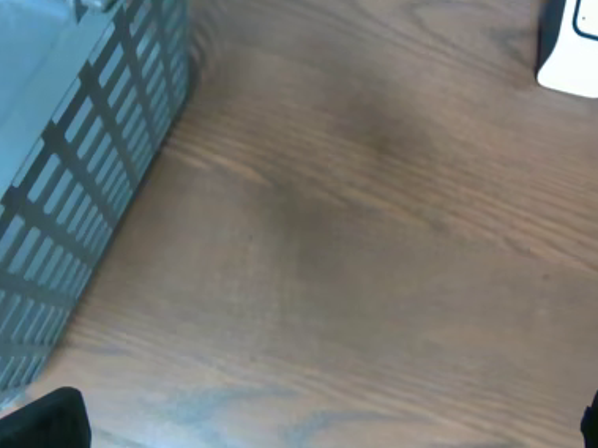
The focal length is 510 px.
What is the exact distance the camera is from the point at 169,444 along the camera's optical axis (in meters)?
0.44

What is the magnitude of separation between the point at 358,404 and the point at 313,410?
42mm

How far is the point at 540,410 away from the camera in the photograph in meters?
0.47

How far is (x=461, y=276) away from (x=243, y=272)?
214mm

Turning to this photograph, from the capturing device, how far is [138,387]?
0.45 m

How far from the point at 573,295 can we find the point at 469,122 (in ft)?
0.70

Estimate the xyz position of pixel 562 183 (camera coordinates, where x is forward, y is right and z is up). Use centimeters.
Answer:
(53.8, 28.6, 4.4)

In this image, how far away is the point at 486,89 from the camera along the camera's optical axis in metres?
0.56

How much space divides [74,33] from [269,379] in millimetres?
316

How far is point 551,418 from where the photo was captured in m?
0.47

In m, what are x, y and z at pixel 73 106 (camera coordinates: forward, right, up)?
(0.280, -0.119, 0.062)

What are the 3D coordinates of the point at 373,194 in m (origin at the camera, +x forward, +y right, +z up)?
(0.518, 0.076, 0.029)

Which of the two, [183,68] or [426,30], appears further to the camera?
[426,30]

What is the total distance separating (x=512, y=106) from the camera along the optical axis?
561 millimetres

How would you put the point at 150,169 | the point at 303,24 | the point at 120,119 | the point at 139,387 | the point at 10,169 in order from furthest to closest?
the point at 303,24
the point at 150,169
the point at 139,387
the point at 120,119
the point at 10,169

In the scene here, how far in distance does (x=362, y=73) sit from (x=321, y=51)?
51mm

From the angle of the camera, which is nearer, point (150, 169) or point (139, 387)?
point (139, 387)

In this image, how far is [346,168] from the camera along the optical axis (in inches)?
20.66

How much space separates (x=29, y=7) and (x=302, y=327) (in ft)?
1.39

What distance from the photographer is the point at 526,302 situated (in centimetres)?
49.9

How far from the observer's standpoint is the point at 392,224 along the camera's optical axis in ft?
1.68

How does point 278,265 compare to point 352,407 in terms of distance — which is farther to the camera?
point 278,265

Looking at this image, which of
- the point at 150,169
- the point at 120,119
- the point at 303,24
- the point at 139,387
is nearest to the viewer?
the point at 120,119
